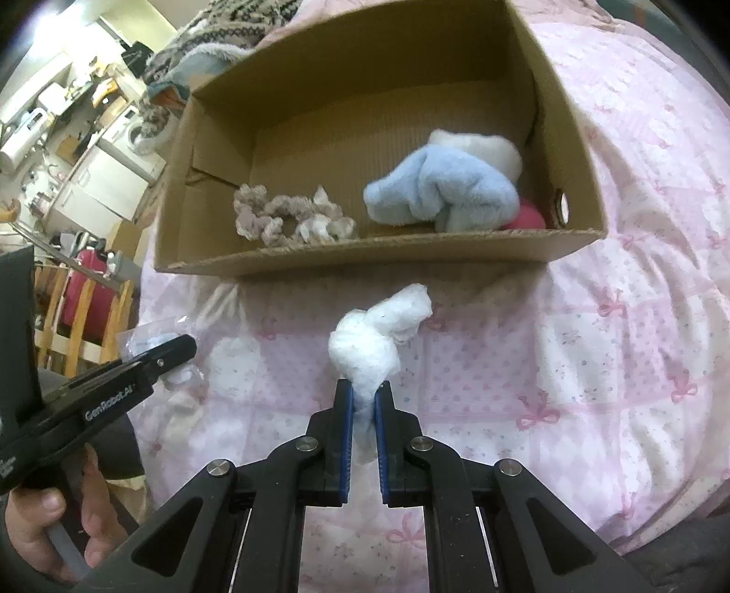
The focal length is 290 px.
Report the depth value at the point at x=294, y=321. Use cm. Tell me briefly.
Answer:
From the viewpoint of this photo, the point at x=294, y=321 is 21.5 centimetres away.
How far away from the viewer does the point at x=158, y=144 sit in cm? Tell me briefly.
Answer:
The distance between the lens and the point at x=158, y=144 is 62.9 centimetres.
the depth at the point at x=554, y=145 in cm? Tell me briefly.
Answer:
Looking through the camera, the point at x=554, y=145 is about 11.6 centimetres away.
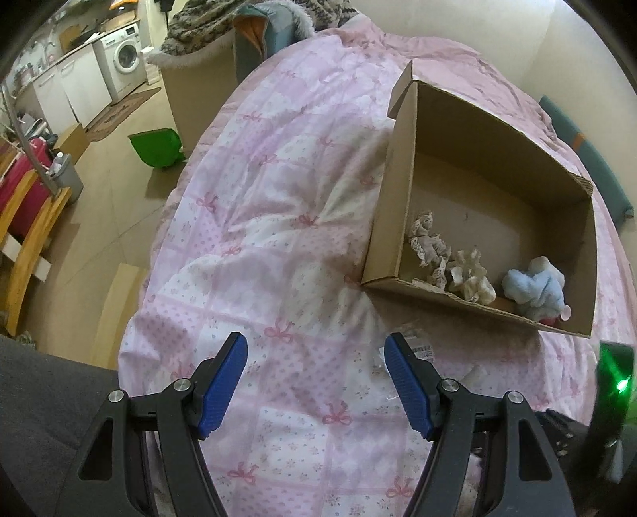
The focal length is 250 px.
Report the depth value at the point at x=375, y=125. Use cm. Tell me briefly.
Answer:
From the viewpoint of this photo, the point at x=375, y=125 is 33.9 centimetres away.
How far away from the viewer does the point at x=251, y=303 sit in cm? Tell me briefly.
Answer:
The distance between the lens and the point at x=251, y=303 is 20.6 centimetres.
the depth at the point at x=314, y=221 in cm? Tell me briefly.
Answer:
Looking through the camera, the point at x=314, y=221 is about 25.7 centimetres away.
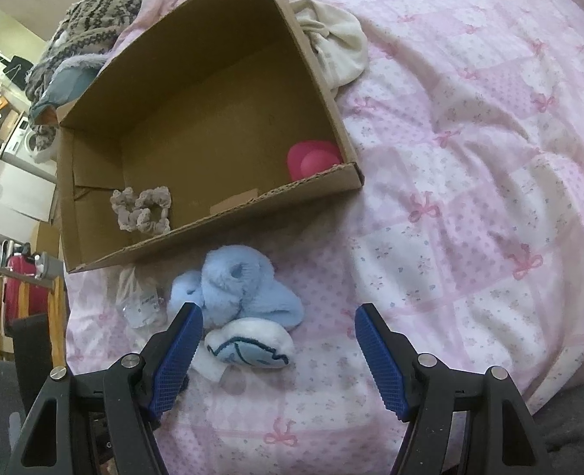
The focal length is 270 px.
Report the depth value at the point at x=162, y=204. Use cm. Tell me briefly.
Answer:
From the viewpoint of this photo, the point at x=162, y=204 is 26.4 centimetres away.
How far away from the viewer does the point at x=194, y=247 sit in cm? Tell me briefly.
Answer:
The distance between the lens and the point at x=194, y=247 is 24.5 centimetres.
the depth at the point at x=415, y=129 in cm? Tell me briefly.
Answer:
Looking through the camera, the point at x=415, y=129 is about 20.7 centimetres away.
